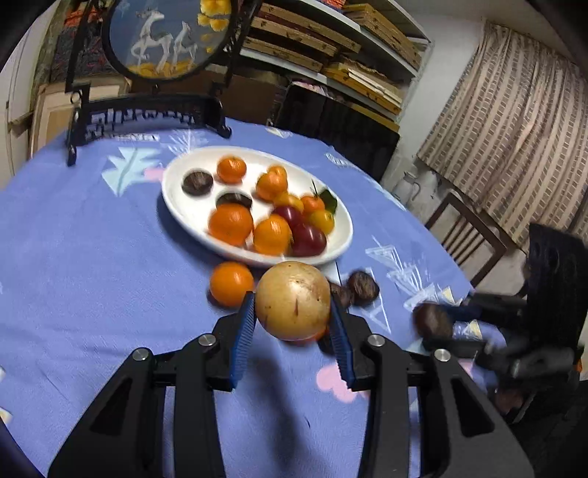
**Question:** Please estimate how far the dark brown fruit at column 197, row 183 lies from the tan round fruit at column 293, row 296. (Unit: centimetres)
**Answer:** 21.9 cm.

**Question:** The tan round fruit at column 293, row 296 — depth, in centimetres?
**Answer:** 10.3 cm.

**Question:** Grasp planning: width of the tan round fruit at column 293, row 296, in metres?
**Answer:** 0.038 m.

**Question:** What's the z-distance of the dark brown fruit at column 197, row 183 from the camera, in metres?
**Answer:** 0.259 m.

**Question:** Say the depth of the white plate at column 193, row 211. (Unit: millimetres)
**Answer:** 244 mm.

